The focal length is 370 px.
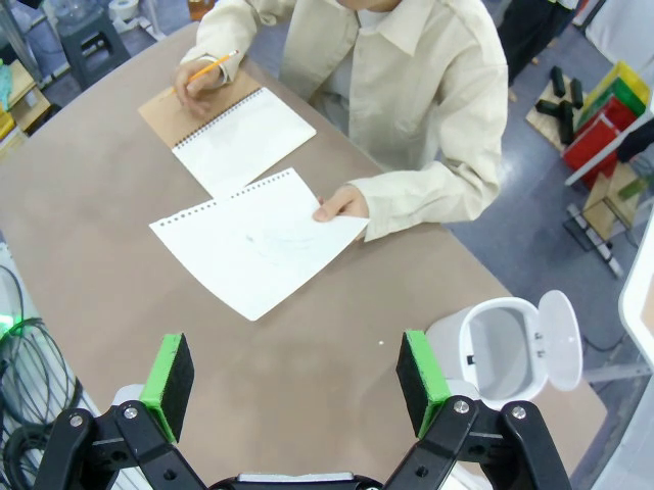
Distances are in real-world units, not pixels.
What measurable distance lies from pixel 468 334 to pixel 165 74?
2.326 ft

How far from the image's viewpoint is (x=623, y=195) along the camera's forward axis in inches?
53.11

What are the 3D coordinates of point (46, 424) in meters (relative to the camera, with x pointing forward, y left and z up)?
(0.529, 0.559, -0.338)

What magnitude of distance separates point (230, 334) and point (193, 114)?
37.3 cm

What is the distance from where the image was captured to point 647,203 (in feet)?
4.330

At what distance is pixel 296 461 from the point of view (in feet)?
1.503

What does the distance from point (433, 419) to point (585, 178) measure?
2228mm

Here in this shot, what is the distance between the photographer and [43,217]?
1.717 feet

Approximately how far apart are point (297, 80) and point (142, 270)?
0.490 meters

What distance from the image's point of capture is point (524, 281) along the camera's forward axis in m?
1.551

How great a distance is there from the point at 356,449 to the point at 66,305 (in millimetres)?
494

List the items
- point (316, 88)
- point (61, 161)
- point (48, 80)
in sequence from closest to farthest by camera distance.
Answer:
point (61, 161), point (316, 88), point (48, 80)

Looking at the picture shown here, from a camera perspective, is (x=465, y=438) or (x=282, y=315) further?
(x=282, y=315)

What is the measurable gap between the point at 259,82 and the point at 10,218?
549mm

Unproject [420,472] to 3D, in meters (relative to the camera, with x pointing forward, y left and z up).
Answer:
(0.079, -0.023, -0.054)

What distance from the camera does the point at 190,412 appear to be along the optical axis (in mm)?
464

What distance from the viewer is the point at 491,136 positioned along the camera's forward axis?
0.519 meters

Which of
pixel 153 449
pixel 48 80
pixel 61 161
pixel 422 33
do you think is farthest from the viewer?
pixel 48 80

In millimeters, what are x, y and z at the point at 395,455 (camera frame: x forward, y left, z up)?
(471, -97, -287)

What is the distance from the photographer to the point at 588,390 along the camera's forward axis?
1.716 feet

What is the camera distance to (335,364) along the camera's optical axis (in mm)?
506

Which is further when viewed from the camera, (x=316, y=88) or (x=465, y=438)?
(x=316, y=88)
